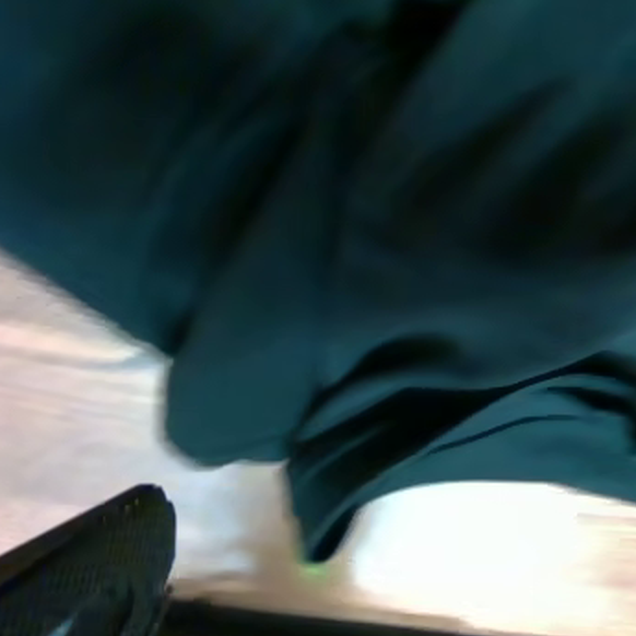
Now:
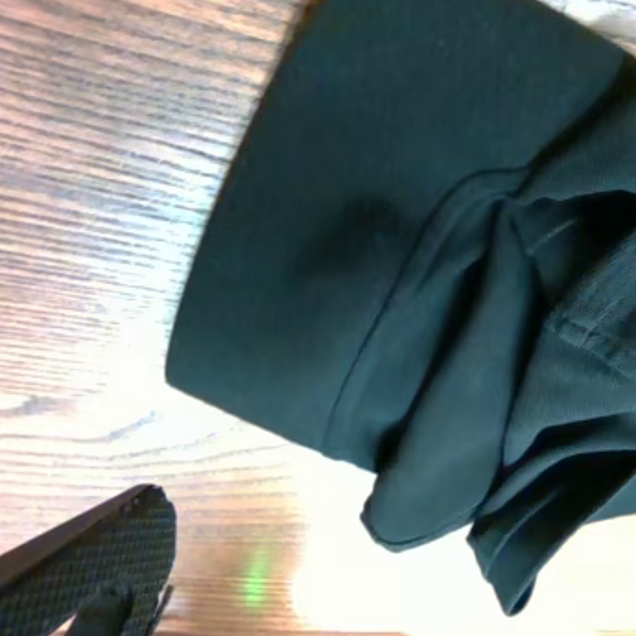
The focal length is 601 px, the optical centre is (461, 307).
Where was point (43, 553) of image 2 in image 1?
on the gripper
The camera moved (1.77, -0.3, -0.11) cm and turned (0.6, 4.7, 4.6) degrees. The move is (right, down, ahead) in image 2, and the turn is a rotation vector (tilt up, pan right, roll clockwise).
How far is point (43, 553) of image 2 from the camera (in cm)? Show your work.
In image 1: it moves with the camera, so can't triangulate
Depth by eye ~ 6.8 cm
